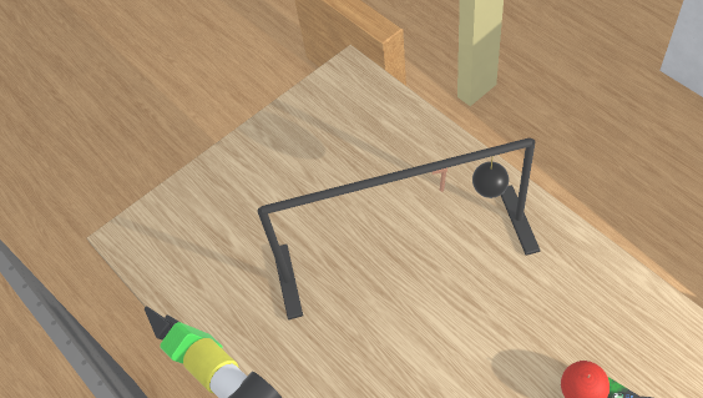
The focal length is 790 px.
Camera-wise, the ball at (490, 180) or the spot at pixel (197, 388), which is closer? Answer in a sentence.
That would be the ball at (490, 180).
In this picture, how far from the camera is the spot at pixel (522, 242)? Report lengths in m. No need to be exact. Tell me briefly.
Approximately 1.5 meters.
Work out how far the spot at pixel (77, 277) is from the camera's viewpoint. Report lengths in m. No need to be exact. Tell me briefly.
Somewhere near 2.4 meters.
